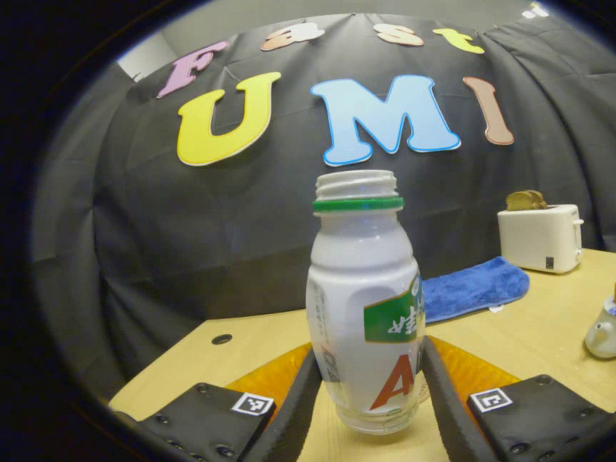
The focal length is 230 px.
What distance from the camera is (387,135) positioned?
0.508m

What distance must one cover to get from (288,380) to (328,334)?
3.6 cm

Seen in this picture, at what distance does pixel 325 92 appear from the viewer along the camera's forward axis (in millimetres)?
532

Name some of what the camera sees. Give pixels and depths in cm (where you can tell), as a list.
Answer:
- bottle (365, 302): 7.9 cm
- teapot (610, 331)

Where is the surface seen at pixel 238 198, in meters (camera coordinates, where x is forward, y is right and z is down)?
(0.572, -0.183, -0.095)

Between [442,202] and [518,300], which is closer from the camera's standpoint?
[518,300]

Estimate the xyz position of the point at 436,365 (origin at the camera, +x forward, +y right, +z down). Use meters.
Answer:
(0.079, 0.057, 0.075)

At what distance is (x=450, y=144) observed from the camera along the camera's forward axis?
1.586ft

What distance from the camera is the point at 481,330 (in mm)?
244

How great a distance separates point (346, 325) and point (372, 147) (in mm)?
534

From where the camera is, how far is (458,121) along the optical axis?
0.478 metres

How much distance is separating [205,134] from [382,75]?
0.552m

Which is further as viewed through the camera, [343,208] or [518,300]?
[518,300]

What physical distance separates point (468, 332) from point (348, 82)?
73.3cm

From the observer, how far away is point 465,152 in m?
0.479

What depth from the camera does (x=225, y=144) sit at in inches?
22.61

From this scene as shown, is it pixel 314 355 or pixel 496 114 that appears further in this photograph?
pixel 496 114

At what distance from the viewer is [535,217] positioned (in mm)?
330
